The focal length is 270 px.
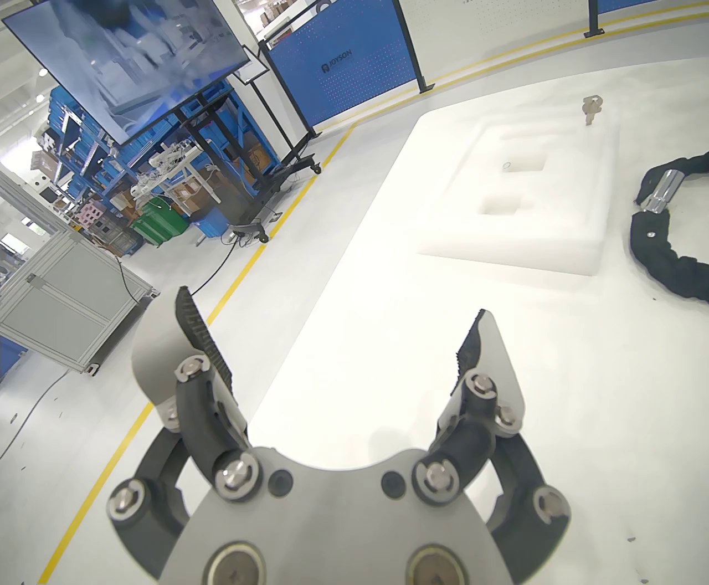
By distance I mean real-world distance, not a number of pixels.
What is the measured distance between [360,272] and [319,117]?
12.483 feet

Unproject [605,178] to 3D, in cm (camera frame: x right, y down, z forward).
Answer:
(29.9, -13.4, 27.6)

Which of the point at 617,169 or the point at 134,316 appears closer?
the point at 617,169

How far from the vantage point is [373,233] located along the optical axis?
0.452 meters

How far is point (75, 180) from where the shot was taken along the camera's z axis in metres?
3.615

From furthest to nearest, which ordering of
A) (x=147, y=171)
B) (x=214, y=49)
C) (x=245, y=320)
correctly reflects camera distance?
(x=147, y=171)
(x=214, y=49)
(x=245, y=320)

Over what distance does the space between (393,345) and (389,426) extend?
0.087 metres

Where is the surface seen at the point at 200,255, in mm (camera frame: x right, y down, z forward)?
(-1446, -440, 2747)

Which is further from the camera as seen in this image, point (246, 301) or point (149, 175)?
point (149, 175)

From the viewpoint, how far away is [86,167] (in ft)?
10.637

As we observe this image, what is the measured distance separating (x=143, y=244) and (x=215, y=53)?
3750 mm

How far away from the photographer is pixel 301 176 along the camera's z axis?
2.783m

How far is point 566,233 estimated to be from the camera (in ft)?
0.829

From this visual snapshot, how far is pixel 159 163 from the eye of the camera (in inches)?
93.38

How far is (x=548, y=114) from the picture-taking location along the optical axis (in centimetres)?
39.2

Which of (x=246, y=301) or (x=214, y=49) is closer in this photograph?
(x=246, y=301)

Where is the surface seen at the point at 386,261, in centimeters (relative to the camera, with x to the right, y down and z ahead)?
(7.1, -5.3, 39.5)

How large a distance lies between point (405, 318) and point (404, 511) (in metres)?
0.274

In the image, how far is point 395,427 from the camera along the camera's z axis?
245 millimetres

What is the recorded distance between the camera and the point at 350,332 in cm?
34.2

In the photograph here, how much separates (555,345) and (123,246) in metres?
6.008

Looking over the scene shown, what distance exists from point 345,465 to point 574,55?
3.020 m

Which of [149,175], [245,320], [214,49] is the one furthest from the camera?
[149,175]
